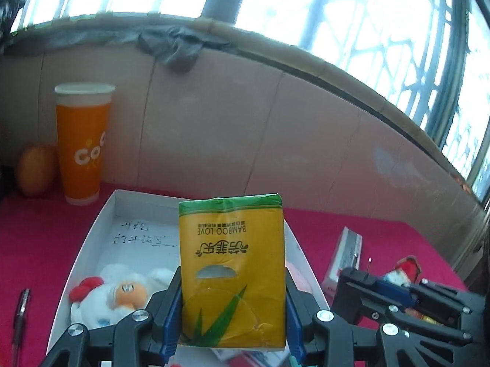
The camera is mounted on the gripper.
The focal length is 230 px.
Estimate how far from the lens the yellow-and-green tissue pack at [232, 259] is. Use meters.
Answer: Depth: 0.097 meters.
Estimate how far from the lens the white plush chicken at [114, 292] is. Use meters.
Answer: Depth: 0.146 meters.
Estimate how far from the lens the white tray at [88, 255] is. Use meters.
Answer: Depth: 0.192 meters.
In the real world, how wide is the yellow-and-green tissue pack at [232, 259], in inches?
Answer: I'd say 1.8 inches.
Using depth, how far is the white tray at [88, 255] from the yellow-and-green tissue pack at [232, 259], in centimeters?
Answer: Best guess: 17.4 centimeters.
